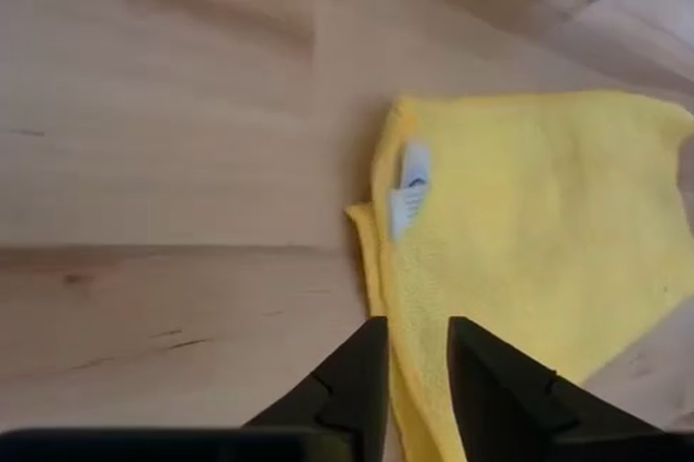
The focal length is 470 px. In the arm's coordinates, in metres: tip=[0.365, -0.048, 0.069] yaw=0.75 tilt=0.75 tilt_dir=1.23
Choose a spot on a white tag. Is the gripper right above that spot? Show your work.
White tag: pixel (415, 192)
Where the gripper would land: (278, 311)
Error right in the picture ≈ 0.058 m
Error up in the picture ≈ 0.047 m
Picture right, in the arm's axes = (cos(yaw), sin(yaw)) = (cos(0.75), sin(0.75)) = (0.732, 0.682)
Picture up, in the arm's axes = (-sin(yaw), cos(yaw)) = (-0.682, 0.732)
Move = error right × picture right + error up × picture up = 0.058 × (0.732, 0.682) + 0.047 × (-0.682, 0.732) = (0.010, 0.074) m
Target = tip + move = (0.365, -0.048) + (0.010, 0.074) = (0.375, 0.026) m
Distance to move = √(0.010² + 0.074²) = 0.075 m
Lined up (within 0.02 m)? 0.075 ≥ 0.02, so no
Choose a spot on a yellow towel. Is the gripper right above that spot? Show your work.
Yellow towel: pixel (547, 245)
Where the gripper would land: (278, 311)
Error right in the picture ≈ 0.164 m
Error up in the picture ≈ 0.025 m
Picture right, in the arm's axes = (cos(yaw), sin(yaw)) = (cos(0.75), sin(0.75)) = (0.732, 0.682)
Picture up, in the arm's axes = (-sin(yaw), cos(yaw)) = (-0.682, 0.732)
Move = error right × picture right + error up × picture up = 0.164 × (0.732, 0.682) + 0.025 × (-0.682, 0.732) = (0.103, 0.130) m
Target = tip + move = (0.365, -0.048) + (0.103, 0.130) = (0.468, 0.082) m
Distance to move = √(0.103² + 0.130²) = 0.166 m
Lined up (within 0.02 m)? 0.166 ≥ 0.02, so no
